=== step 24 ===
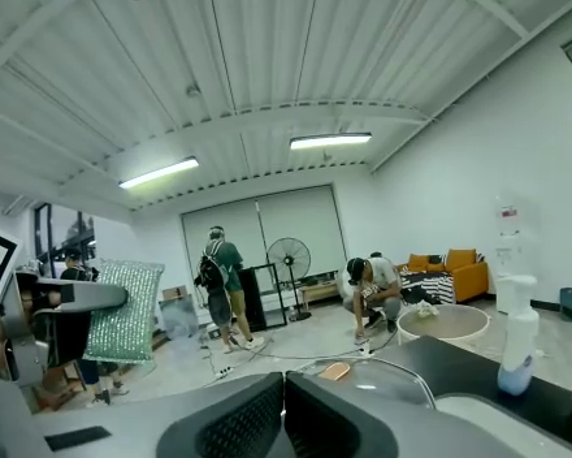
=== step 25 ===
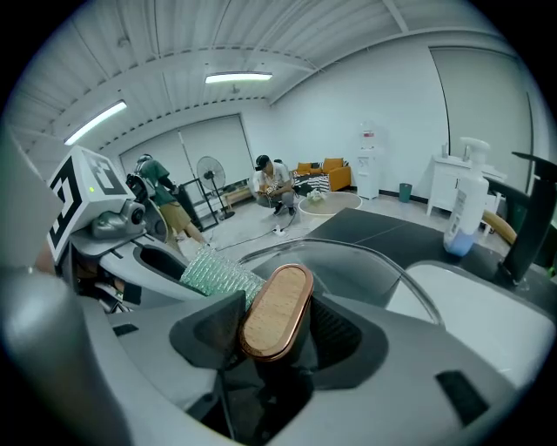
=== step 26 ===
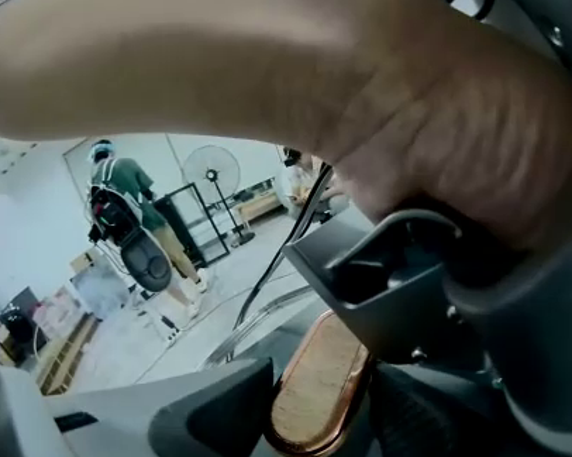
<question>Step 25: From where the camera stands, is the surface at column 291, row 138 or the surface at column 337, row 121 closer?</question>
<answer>surface at column 337, row 121</answer>
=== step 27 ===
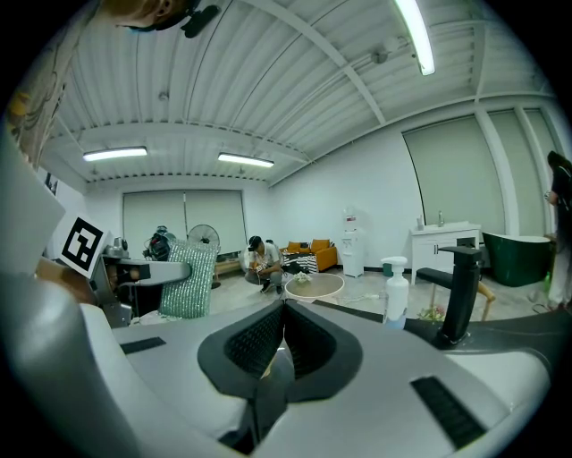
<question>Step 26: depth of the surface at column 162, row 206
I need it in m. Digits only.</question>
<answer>2.46</answer>
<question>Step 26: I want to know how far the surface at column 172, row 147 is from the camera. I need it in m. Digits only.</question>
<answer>3.32</answer>
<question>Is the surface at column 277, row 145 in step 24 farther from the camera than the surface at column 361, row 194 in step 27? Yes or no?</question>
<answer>yes</answer>
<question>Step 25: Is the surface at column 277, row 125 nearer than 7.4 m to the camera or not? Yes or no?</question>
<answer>yes</answer>
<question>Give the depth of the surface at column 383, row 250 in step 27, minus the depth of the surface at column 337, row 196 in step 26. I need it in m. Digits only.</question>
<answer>0.31</answer>
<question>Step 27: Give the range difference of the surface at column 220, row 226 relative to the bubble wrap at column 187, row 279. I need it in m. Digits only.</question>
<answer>3.50</answer>
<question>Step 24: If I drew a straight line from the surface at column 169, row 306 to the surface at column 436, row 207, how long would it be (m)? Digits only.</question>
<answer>4.97</answer>
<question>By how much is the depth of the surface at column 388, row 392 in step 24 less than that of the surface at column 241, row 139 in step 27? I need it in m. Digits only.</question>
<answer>1.83</answer>
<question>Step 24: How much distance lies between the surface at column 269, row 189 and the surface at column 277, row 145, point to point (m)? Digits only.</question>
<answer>1.15</answer>
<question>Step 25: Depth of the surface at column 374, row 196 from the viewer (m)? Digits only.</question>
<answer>2.05</answer>
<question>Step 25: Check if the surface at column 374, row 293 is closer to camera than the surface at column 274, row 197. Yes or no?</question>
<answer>yes</answer>
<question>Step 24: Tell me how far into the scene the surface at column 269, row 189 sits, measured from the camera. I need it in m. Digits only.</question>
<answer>4.21</answer>
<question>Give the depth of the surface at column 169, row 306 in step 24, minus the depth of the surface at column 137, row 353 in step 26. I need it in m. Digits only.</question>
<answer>1.56</answer>
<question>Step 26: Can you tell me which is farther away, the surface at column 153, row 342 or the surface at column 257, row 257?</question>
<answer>surface at column 257, row 257</answer>
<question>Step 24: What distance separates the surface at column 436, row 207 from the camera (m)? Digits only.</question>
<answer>2.77</answer>
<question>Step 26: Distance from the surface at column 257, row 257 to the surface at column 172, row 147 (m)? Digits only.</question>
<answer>2.43</answer>
